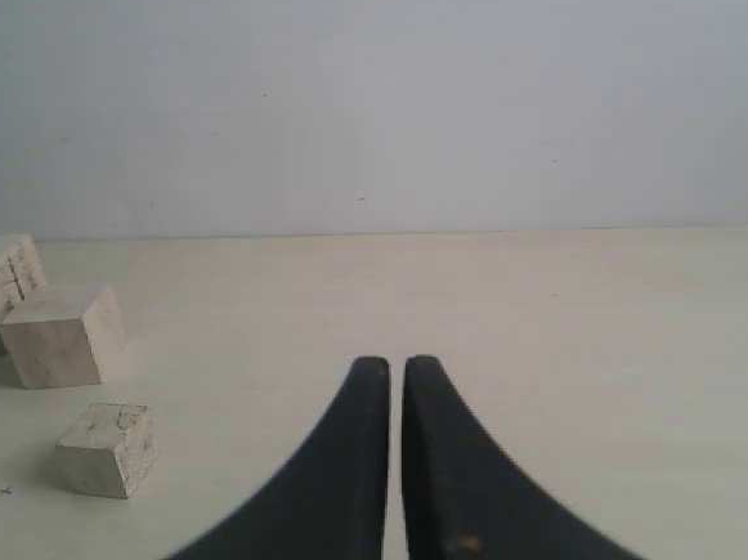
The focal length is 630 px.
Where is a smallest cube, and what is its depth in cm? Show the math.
Pixel: (107, 451)
Endpoints: (56, 447), (154, 454)
Size in the image = √((154 − 56)² + (454 − 447)²) = 98 px
Physical size ≈ 5.7 cm
Depth = focal length × physical size ÷ size in the image = 630 × 5.7 ÷ 98 = 36.6 cm
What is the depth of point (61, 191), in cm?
71.1
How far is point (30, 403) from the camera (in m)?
0.471
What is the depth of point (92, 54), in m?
0.636
